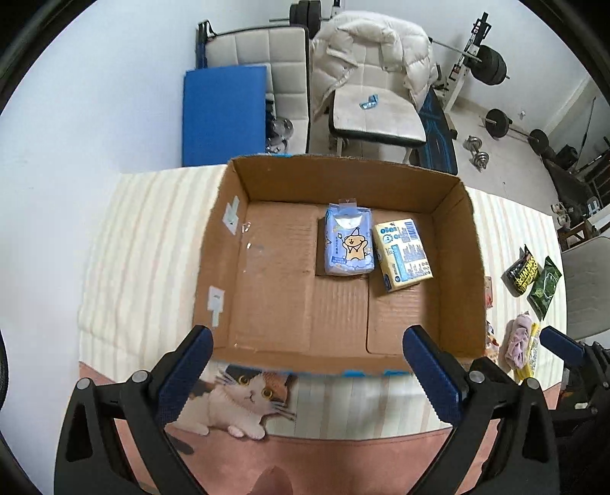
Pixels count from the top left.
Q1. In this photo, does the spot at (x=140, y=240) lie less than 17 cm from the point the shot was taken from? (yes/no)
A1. no

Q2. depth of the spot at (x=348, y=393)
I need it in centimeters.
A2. 29.6 cm

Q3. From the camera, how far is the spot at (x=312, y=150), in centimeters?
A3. 119.2 cm

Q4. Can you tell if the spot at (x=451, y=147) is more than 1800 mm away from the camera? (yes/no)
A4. no

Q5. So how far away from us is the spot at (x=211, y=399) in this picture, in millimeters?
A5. 291 mm

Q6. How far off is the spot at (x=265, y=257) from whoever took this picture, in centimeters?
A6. 34.7 cm

